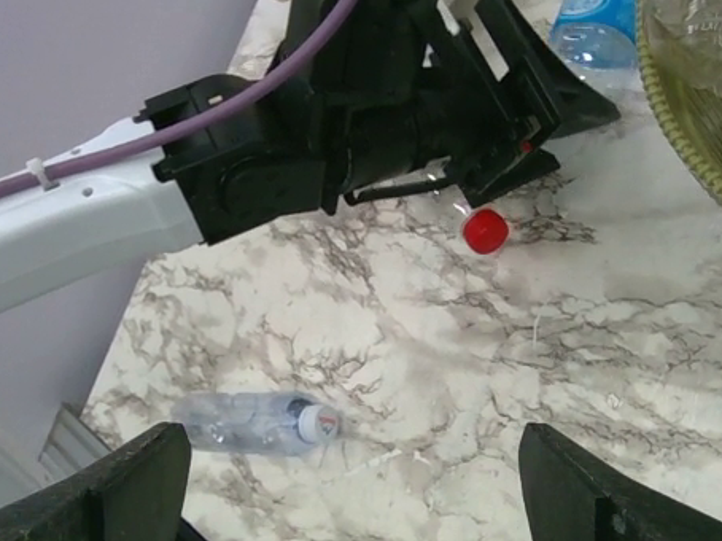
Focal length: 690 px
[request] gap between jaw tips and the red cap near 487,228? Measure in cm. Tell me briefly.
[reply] 39.0 cm.
